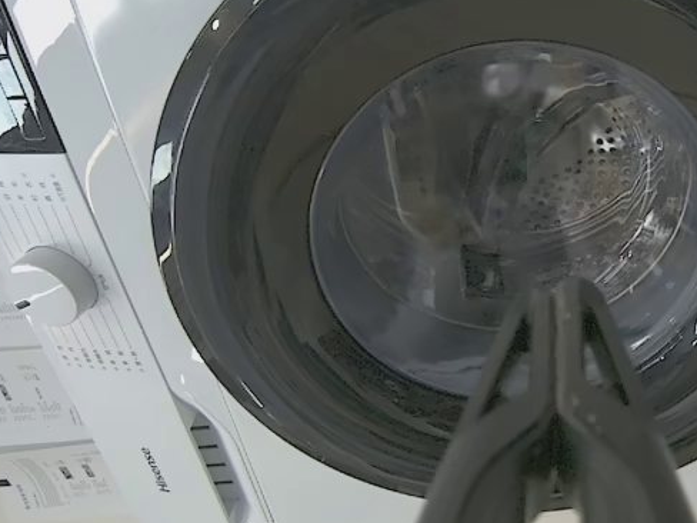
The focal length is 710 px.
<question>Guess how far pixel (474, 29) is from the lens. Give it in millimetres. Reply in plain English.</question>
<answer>Looking through the camera, pixel (474, 29) is about 400 mm away.</answer>
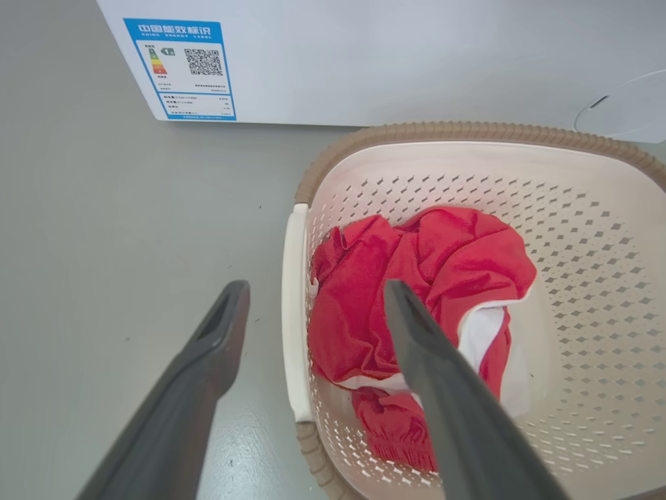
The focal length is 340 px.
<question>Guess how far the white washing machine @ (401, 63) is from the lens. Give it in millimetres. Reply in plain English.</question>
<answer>Looking through the camera, the white washing machine @ (401, 63) is about 287 mm away.</answer>
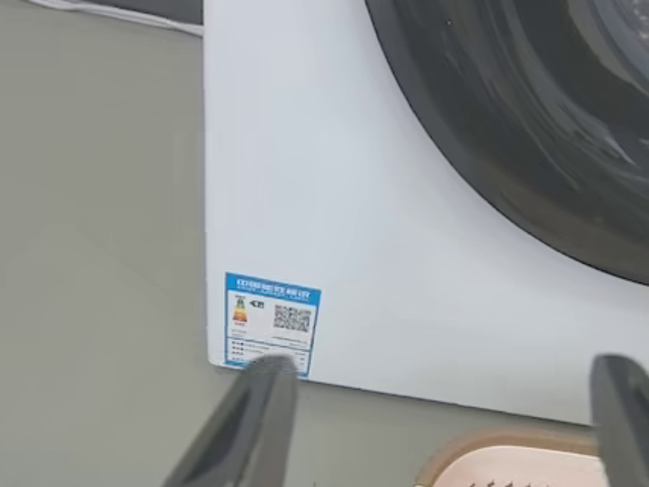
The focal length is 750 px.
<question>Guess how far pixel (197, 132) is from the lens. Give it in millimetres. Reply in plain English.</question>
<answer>Looking through the camera, pixel (197, 132) is about 839 mm away.</answer>
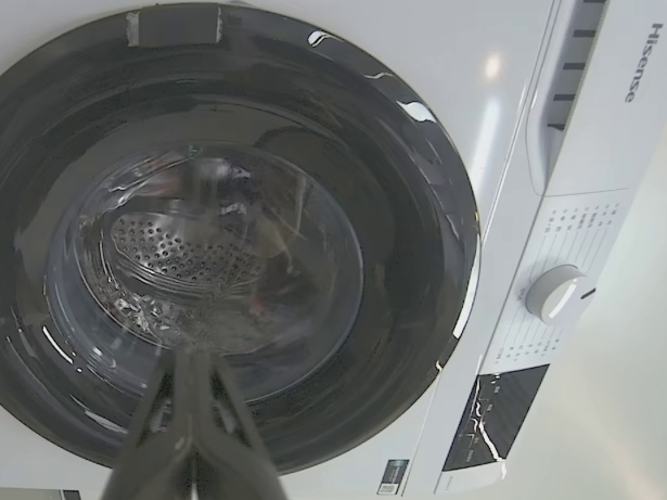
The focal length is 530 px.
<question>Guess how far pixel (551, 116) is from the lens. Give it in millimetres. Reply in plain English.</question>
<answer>Looking through the camera, pixel (551, 116) is about 487 mm away.</answer>
